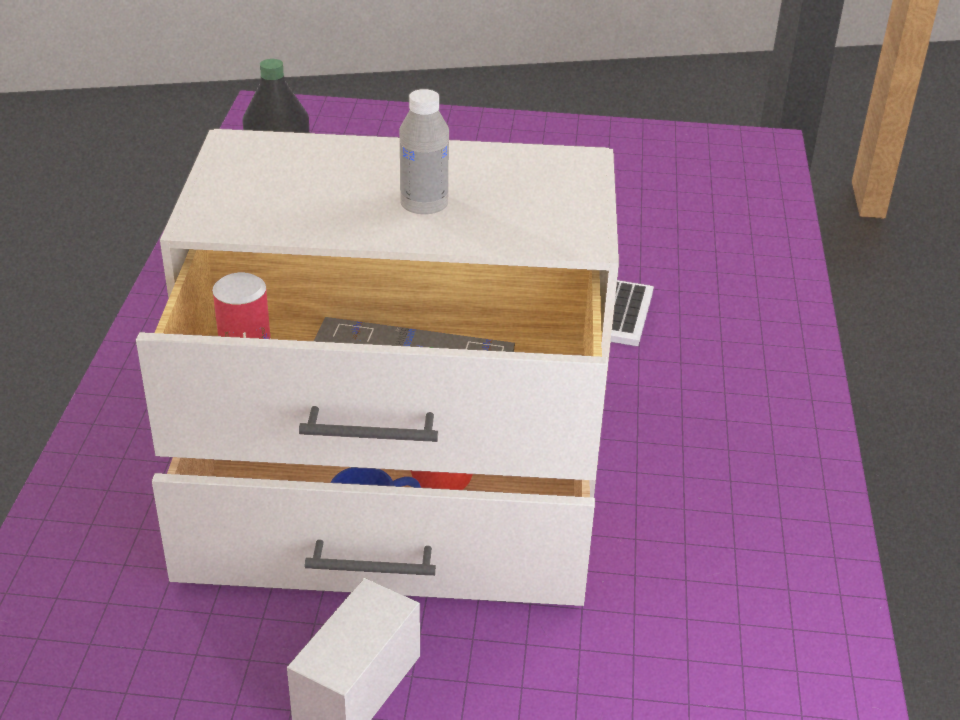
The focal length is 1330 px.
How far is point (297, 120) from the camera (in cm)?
174.4
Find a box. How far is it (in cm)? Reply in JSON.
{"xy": [356, 656], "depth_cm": 124.7}
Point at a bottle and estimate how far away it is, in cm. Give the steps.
Pixel: (424, 155)
Opposite edges: (424, 89), (424, 213)
Span in the image = 213 - 89 = 124 px
Real span: about 13.1 cm
Distance from the camera = focal length * real span / span in the image = 1330 * 13.1 / 124 = 140.5 cm
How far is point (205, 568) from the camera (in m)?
1.393
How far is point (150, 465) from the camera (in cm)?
156.7
